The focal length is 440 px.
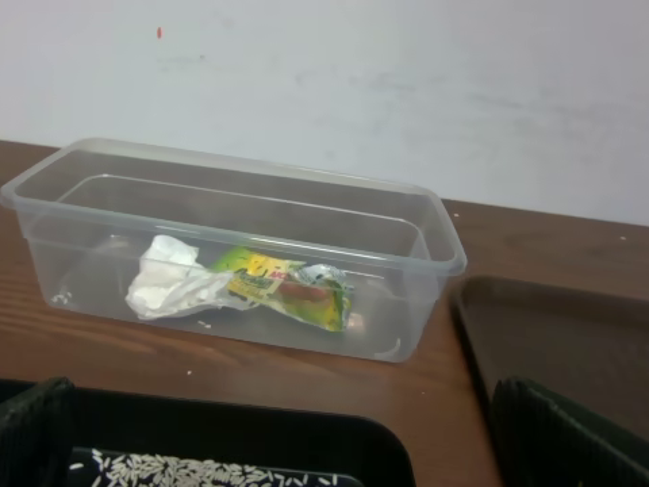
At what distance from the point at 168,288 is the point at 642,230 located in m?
0.641

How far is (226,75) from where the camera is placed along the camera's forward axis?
53.3 cm

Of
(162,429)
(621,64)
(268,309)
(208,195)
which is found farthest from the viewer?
(621,64)

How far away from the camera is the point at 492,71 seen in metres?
0.541

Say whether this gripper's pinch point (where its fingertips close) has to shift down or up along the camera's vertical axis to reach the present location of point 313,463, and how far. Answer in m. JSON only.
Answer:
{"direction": "down", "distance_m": 0.091}

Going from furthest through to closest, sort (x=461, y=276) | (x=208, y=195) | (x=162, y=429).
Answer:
(x=461, y=276) > (x=208, y=195) > (x=162, y=429)

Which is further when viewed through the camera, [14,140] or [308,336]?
[14,140]

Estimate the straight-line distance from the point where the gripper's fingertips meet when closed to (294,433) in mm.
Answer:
163

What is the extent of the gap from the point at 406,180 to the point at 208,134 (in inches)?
10.76

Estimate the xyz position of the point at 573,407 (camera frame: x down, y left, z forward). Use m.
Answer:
(0.028, -0.043, 0.079)

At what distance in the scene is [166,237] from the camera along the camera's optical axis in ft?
0.933

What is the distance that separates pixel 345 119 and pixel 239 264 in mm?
330

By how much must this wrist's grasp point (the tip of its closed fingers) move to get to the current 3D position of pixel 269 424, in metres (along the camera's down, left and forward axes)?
(0.065, 0.022, 0.143)

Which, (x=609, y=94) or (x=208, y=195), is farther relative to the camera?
(x=609, y=94)

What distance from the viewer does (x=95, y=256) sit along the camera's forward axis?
0.298 metres

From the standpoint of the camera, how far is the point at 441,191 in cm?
62.2

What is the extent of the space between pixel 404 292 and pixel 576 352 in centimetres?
18.8

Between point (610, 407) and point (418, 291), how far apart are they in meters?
0.175

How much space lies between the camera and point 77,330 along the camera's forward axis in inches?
12.21

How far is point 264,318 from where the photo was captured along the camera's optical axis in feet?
1.054

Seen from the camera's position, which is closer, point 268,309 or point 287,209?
point 268,309

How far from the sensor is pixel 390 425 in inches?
11.46

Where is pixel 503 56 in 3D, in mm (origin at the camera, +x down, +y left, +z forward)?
(-221, -210, 534)

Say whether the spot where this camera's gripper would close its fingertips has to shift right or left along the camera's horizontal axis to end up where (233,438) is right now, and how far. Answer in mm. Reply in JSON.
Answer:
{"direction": "left", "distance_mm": 43}

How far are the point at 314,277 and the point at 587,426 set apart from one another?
0.228 meters

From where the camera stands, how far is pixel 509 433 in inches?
3.71

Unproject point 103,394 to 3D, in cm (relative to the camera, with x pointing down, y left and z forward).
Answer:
(8.2, 12.0, 22.7)
